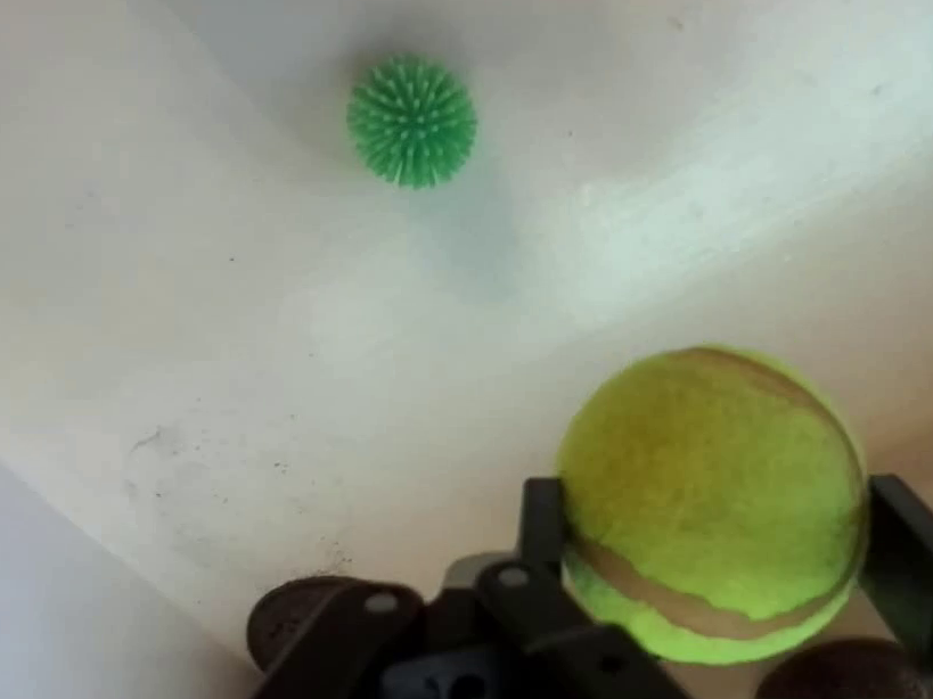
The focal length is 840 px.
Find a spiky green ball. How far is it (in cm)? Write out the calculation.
Position in the image: (411, 120)
Opposite edges: (355, 144), (470, 98)
Apparent span = √((470 - 355)² + (144 - 98)²) = 124 px
Physical span ≈ 3.6 cm
Depth = focal length × physical span / apparent span = 840 × 3.6 / 124 = 24.4 cm
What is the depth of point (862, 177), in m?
0.274
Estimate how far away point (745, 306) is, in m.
0.301
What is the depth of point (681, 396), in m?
0.144
